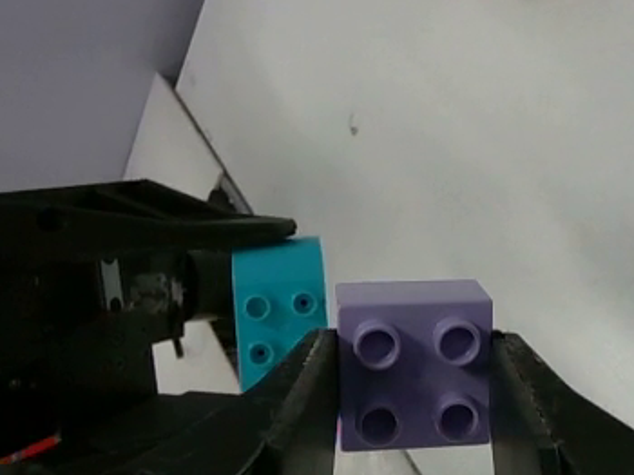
<question>The lilac four-stud brick at (415,388) is how far from the camera? A rough figure will do.</question>
<answer>0.15 metres</answer>
<question>What's the depth of the spot at (93,169) in this frame? A rough figure will do.</question>
<answer>0.86 metres</answer>
<question>Which is closer to where the photo was taken from, the spot at (147,345) or the spot at (93,118)?</question>
<answer>the spot at (147,345)</answer>
<question>Tell me the distance from the camera to the spot at (446,48). A rough figure will do.</question>
<answer>0.46 metres</answer>
